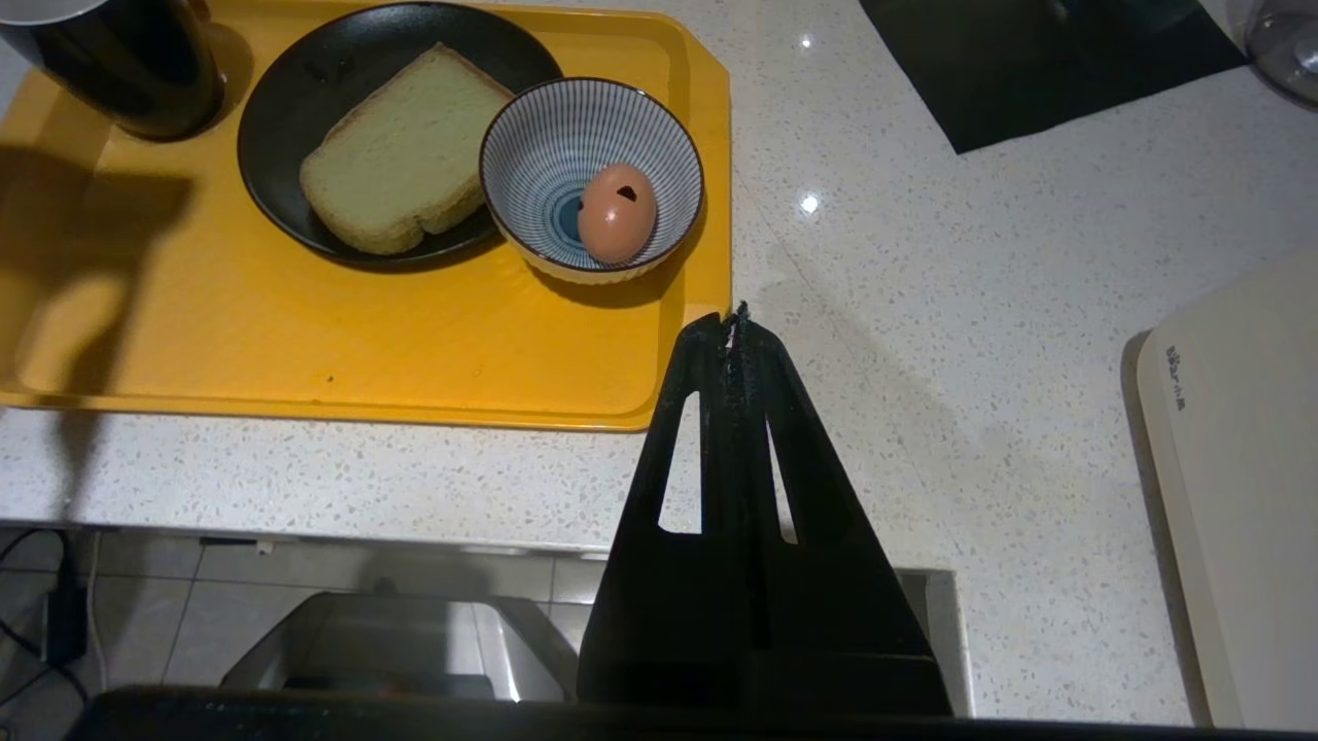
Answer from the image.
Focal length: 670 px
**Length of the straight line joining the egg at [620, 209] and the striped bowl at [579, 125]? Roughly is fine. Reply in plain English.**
The distance from the egg at [620, 209] to the striped bowl at [579, 125] is 6 cm.

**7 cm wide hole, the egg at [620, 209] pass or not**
yes

